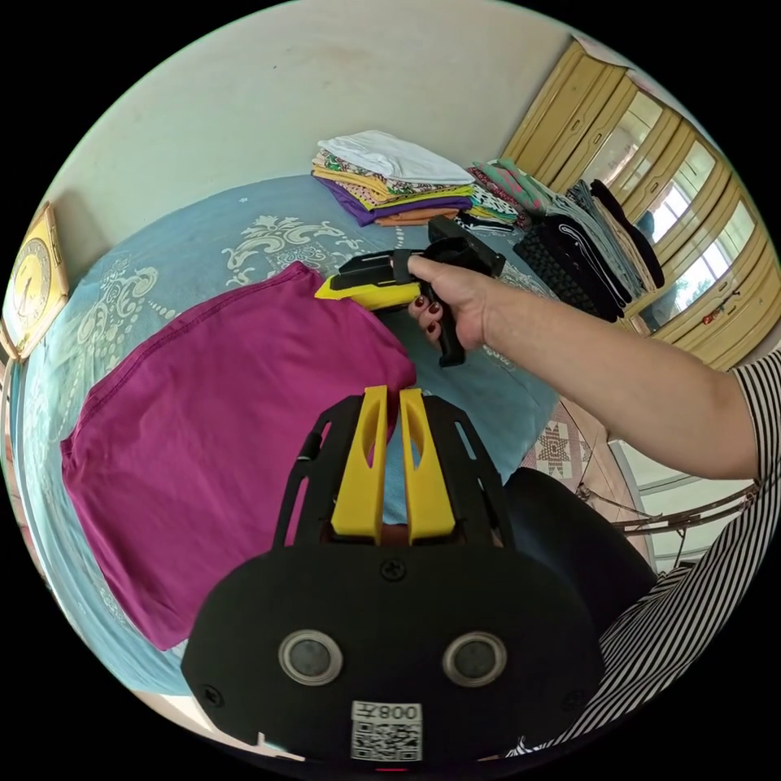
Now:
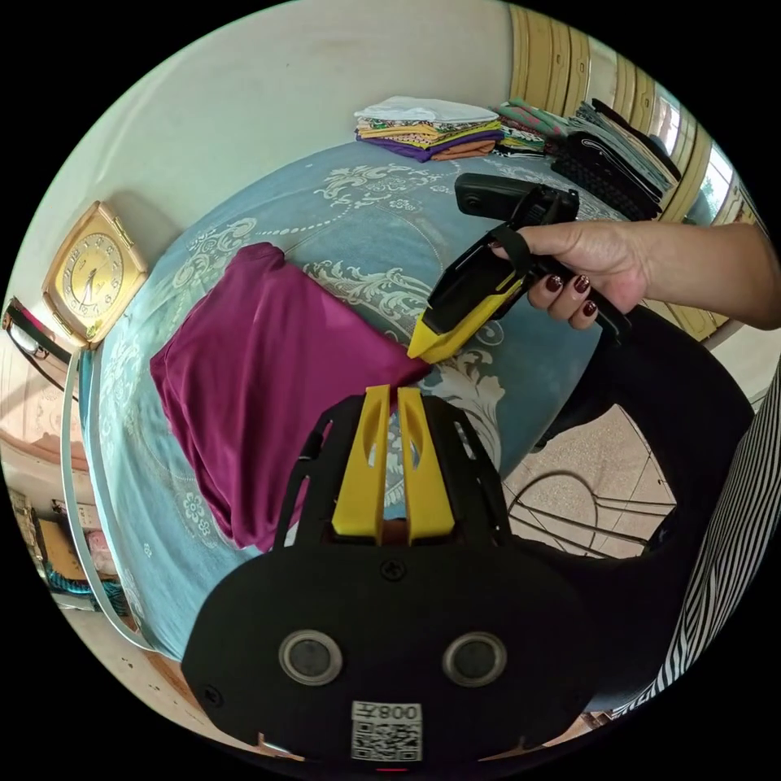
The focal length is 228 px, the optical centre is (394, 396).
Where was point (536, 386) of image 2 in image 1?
hidden
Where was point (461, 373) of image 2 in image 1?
hidden
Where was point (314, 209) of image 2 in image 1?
[209, 283]
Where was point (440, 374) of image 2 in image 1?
hidden
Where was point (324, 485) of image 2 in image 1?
on the gripper
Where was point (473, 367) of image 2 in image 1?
hidden
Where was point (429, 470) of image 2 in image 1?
moved
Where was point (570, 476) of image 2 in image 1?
hidden
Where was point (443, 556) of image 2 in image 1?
on the gripper
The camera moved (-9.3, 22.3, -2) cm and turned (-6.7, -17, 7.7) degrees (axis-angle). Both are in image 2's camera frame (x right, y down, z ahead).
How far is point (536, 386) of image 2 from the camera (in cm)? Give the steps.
In image 1: hidden, so can't triangulate
Estimated depth ~ 25.2 cm
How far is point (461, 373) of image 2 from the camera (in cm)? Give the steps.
In image 1: hidden, so can't triangulate
Estimated depth ~ 26.1 cm
